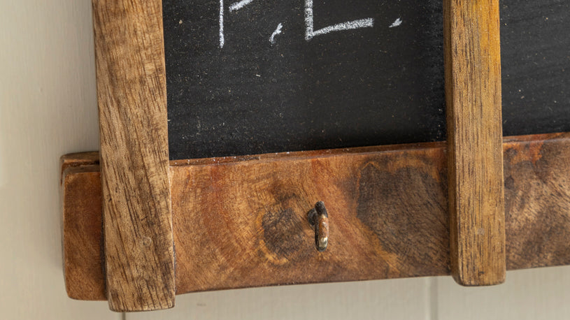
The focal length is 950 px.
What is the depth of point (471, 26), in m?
0.322
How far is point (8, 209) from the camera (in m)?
0.347
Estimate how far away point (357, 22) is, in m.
0.332
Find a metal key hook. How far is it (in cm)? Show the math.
Location: (319, 225)
Edge pixels: (317, 202), (322, 251)
Apparent span = √((322 − 317)² + (251 − 202)²) = 49 px
Actual span ≈ 1.6 cm
Depth = focal length × actual span / apparent span = 950 × 1.6 / 49 = 31.0 cm
